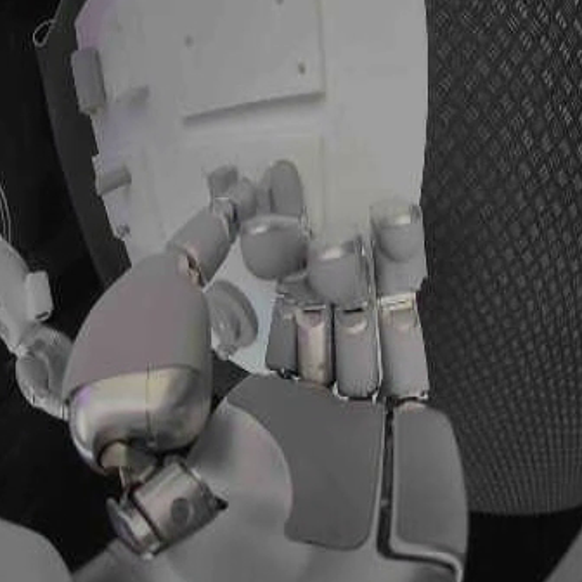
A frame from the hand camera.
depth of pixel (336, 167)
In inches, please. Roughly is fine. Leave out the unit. 5
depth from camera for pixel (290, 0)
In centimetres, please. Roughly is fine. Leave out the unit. 8
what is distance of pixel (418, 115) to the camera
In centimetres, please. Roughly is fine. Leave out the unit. 9
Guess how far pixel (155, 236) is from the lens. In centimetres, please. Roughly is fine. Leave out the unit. 23
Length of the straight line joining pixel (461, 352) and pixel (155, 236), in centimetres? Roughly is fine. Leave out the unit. 30
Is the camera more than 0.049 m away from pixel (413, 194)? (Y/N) Y
